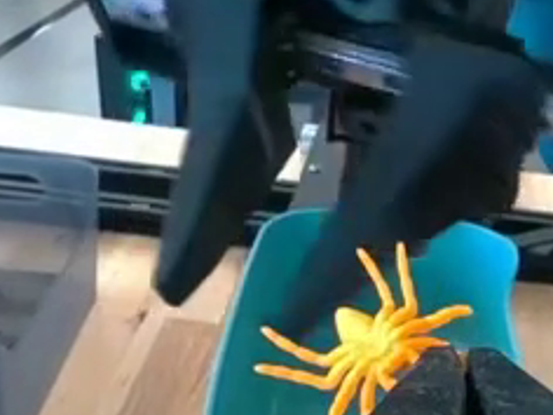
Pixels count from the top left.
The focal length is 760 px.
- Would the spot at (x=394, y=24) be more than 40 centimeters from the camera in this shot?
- no
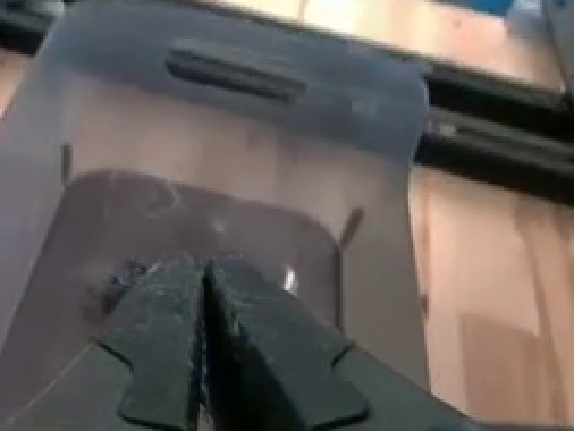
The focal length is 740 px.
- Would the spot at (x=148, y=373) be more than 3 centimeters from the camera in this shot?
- yes
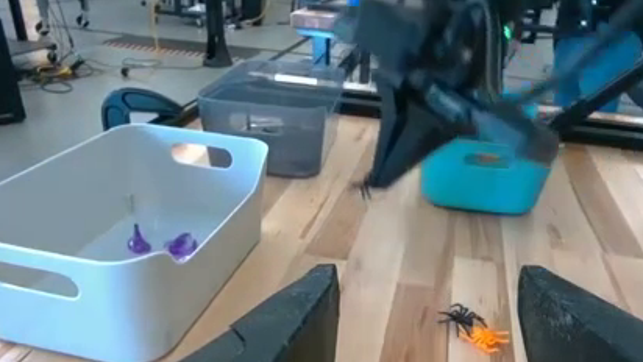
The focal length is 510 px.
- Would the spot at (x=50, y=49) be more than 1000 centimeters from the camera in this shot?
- no
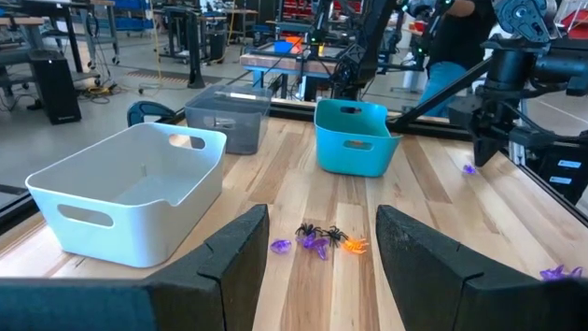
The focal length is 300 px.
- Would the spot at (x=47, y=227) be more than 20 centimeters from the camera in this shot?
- yes
